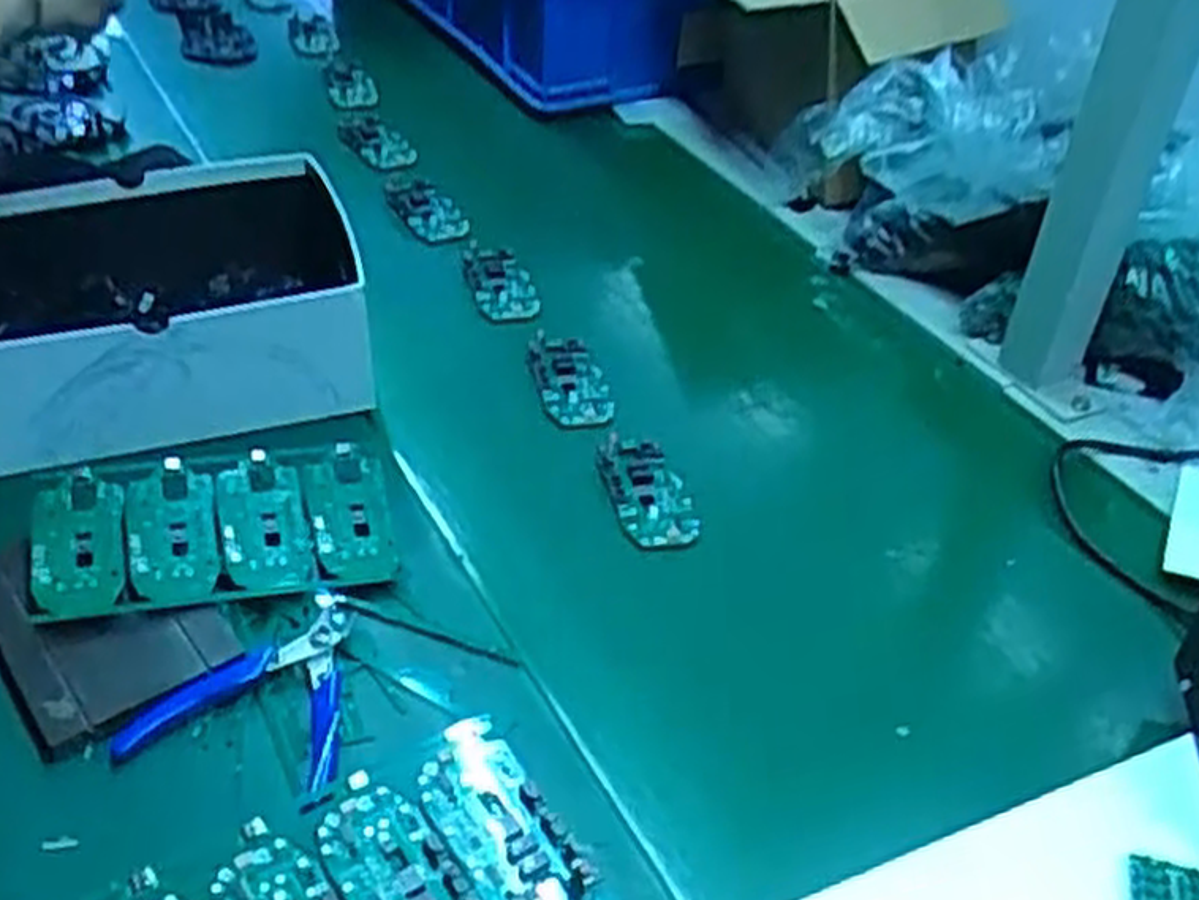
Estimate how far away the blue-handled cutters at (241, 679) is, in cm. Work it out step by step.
Endpoints: (111, 740), (339, 738)
Actual span ≈ 10.6 cm
Span in pixels = sqrt((339 - 111)^2 + (740 - 738)^2) = 228 px
Focal length ≈ 1250 px
Distance from the camera = focal length * actual span / span in pixels = 1250 * 10.6 / 228 = 58.1 cm
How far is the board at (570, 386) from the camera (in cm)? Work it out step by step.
Endpoints: (540, 330), (576, 429)
Actual span ≈ 6.9 cm
Span in pixels = sqrt((576 - 540)^2 + (429 - 330)^2) = 105 px
Distance from the camera = focal length * actual span / span in pixels = 1250 * 6.9 / 105 = 82.1 cm
